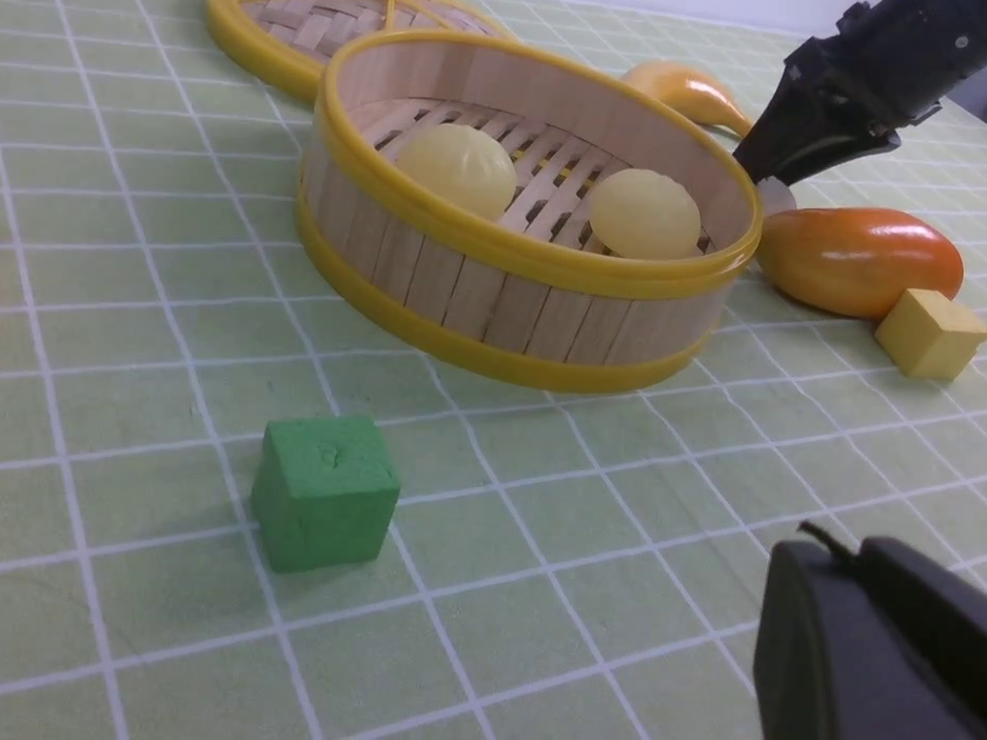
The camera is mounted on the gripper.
In image coordinates where y increases downward, which object has the bigger y value: the yellow cube @ 932,333 or the banana? Format: JSON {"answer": "the yellow cube"}
Drawing a vertical line through the banana, how many of the yellow cube @ 932,333 and the banana lie strictly to its right in the picture: none or one? Format: JSON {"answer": "one"}
With a gradient filter shading the upper part of the frame, which of the banana or the yellow cube @ 932,333 receives heavier shading? Format: JSON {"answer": "the banana"}
To tow the banana farther from the yellow cube @ 932,333, which way should the robot drag it, right or left? Format: JSON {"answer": "left"}
